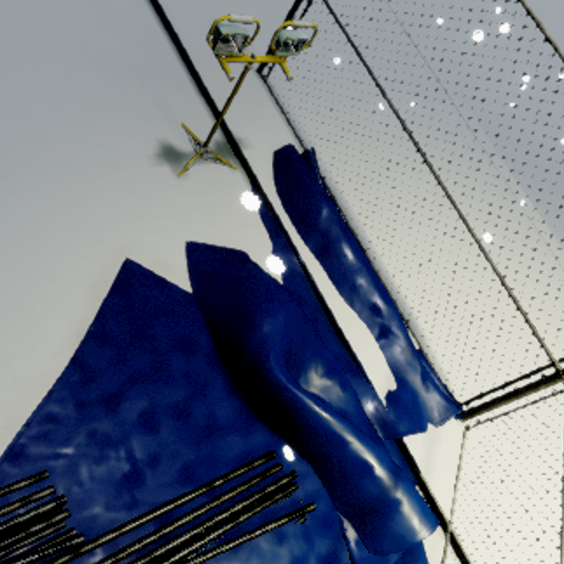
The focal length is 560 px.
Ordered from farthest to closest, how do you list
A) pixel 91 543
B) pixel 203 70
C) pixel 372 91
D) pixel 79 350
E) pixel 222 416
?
1. pixel 372 91
2. pixel 203 70
3. pixel 222 416
4. pixel 79 350
5. pixel 91 543

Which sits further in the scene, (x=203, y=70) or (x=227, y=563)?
(x=203, y=70)

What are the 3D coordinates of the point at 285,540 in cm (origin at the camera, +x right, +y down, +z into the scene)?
(3, 225, 468)

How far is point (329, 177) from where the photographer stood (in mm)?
7454

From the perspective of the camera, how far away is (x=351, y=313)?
253 inches

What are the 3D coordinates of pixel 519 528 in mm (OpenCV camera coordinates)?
(2651, 2767, 6021)

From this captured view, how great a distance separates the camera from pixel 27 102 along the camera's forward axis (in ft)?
19.4

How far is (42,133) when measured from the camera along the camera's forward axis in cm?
580

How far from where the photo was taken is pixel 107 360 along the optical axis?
4855 mm

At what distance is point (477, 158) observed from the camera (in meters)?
9.62

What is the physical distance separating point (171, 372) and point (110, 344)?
598 millimetres

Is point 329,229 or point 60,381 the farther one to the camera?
point 329,229

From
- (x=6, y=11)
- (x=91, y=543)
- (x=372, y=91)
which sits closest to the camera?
(x=91, y=543)

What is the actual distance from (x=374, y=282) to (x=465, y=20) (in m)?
9.15

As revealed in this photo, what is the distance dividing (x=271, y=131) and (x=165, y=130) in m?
1.40

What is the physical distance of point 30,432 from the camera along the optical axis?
14.1ft

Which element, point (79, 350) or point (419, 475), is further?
point (419, 475)

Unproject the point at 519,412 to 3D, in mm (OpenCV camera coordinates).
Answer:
(3018, 1689, 6968)

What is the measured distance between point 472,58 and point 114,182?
922cm

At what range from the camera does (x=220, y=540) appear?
14.5ft

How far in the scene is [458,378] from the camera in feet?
22.1

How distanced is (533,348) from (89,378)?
19.7ft

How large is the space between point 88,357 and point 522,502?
5.04m
